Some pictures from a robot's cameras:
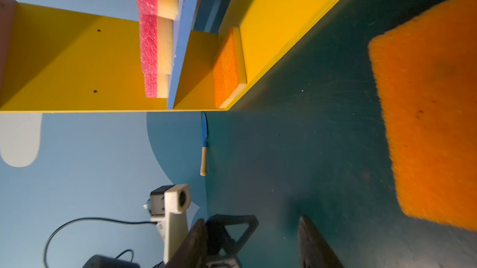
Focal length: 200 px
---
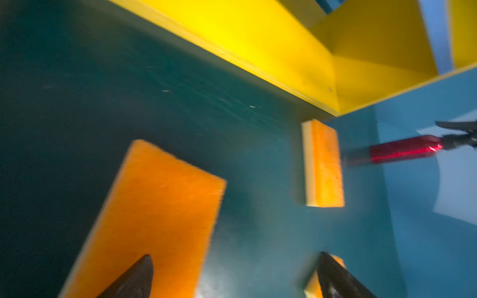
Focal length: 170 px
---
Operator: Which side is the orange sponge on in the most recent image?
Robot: Left
